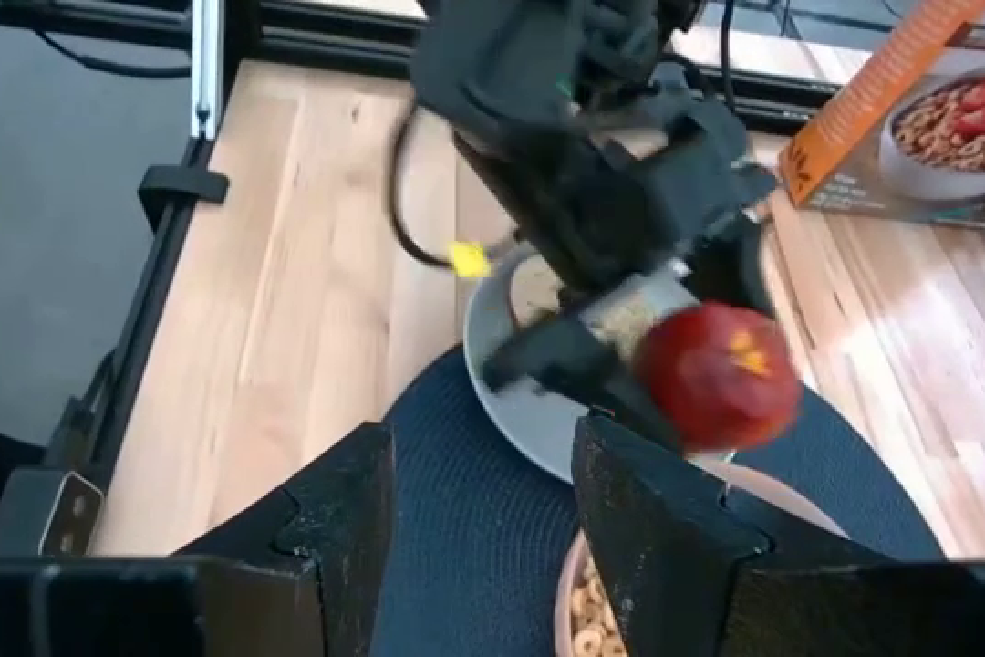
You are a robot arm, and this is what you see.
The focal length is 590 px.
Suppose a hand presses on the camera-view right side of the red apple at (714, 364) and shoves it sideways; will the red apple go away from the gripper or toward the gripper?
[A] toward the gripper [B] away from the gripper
A
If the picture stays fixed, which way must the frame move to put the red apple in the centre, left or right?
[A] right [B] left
A
